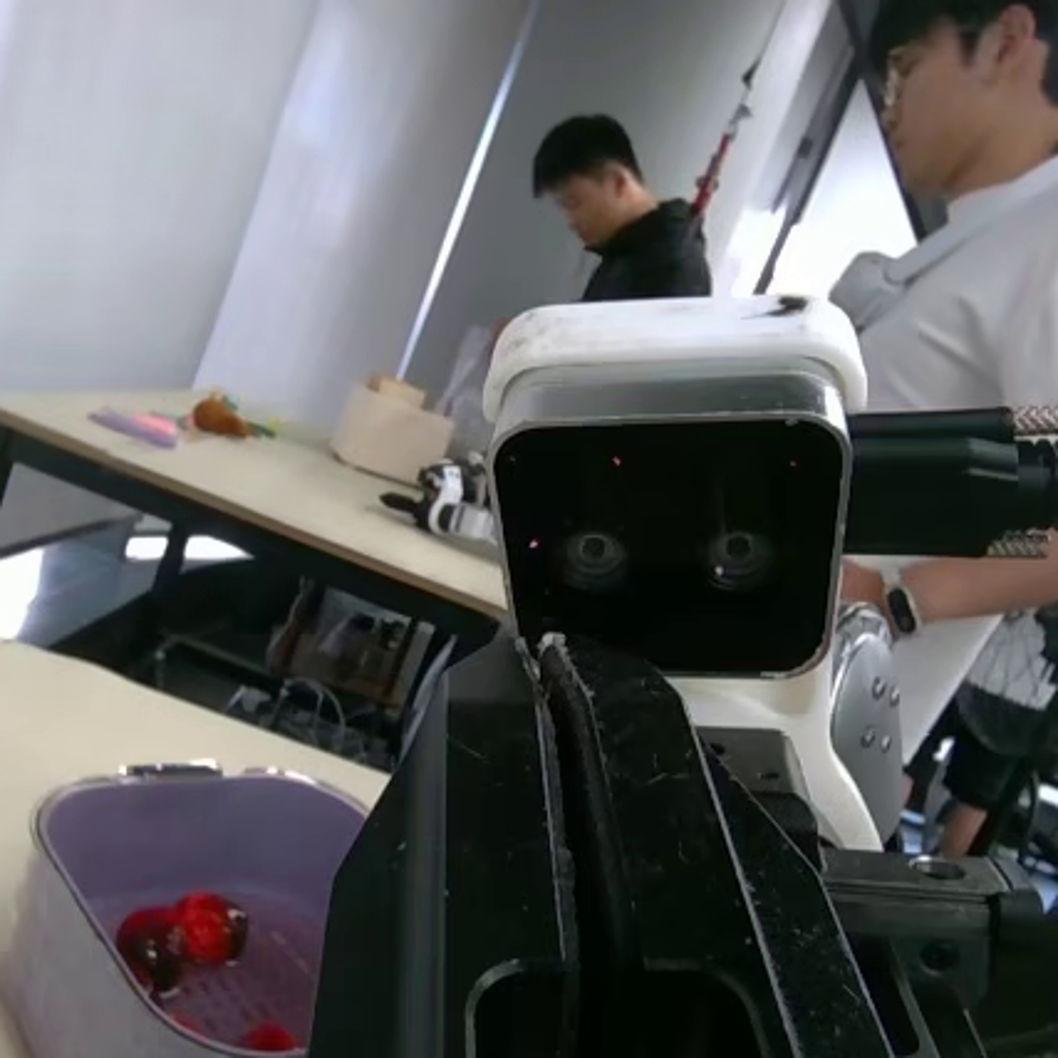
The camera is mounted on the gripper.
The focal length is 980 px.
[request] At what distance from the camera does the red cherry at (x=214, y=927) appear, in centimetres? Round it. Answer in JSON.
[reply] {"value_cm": 39}
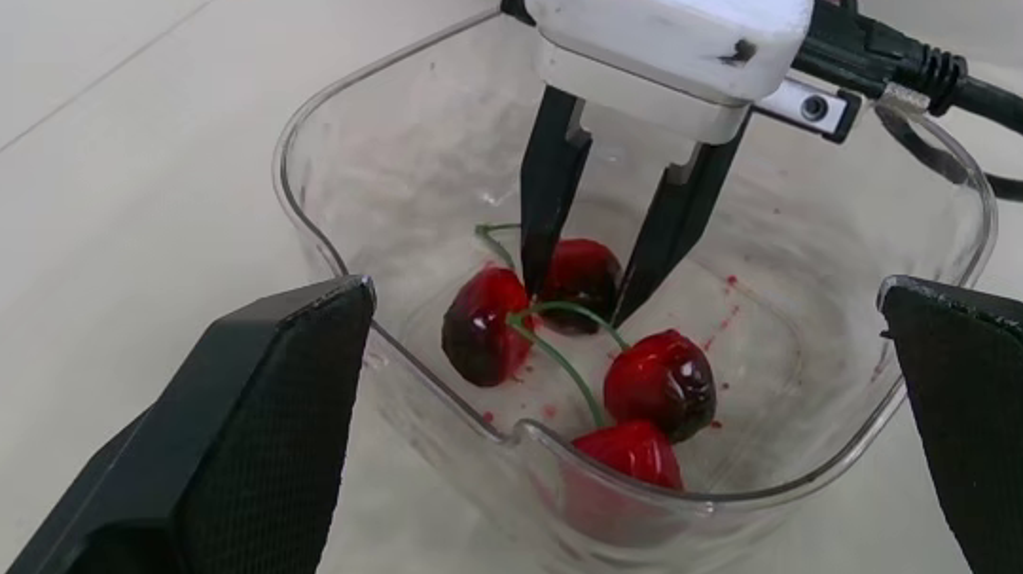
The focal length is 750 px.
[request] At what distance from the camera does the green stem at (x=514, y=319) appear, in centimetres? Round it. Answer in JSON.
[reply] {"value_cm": 21}
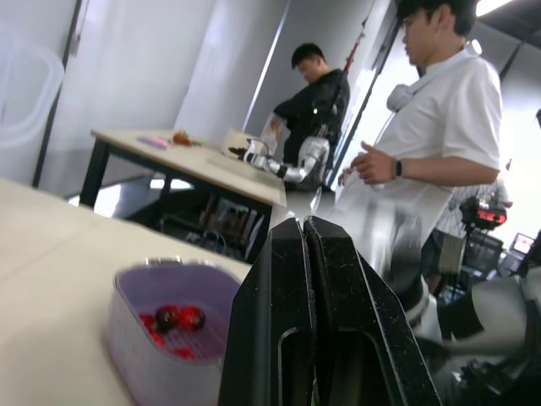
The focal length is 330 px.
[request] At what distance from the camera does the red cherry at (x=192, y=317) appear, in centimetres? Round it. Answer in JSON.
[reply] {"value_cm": 39}
